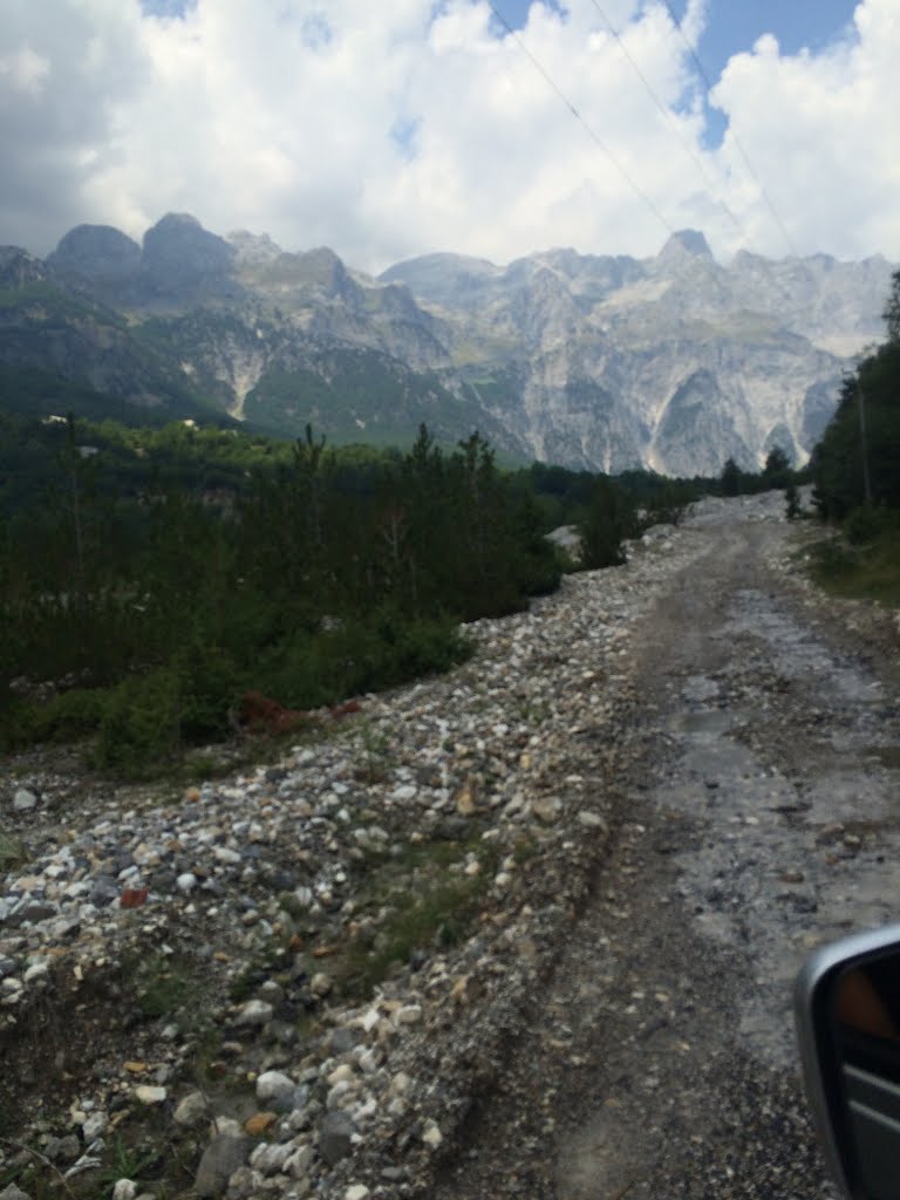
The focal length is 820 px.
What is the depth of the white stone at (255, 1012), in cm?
678.5
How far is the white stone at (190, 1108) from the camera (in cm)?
577.0
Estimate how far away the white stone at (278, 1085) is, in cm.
586.7
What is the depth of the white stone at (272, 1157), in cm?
510.5
